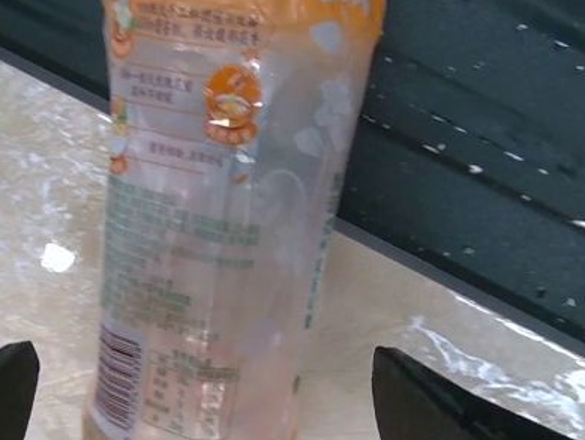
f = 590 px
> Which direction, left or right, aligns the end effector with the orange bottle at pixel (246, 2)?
Right
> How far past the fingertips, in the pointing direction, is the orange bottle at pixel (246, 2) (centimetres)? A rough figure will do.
3 centimetres
